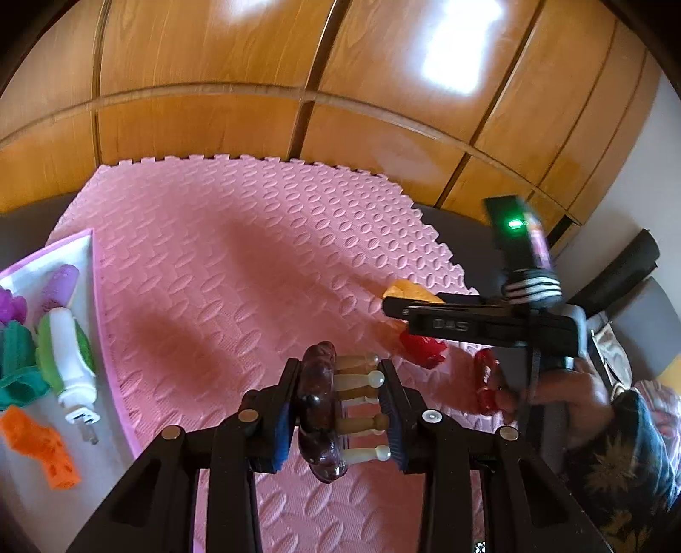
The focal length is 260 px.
If I'm looking through this camera, how far away is the pink foam mat @ (238, 264)? Answer: 245 mm.
What's the camera's distance to the spot at (399, 217)? Answer: 409 mm.
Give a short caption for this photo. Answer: Gripper at work over a pink mat
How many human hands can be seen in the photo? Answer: One hand
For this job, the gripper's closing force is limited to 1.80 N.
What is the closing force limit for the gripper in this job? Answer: The closing force limit is 1.80 N.
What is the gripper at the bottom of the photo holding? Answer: A dark brown object with pale pegs
If I'm looking through this camera, how far away is the dark brown wooden hairbrush @ (321, 409)? Answer: 83 mm.
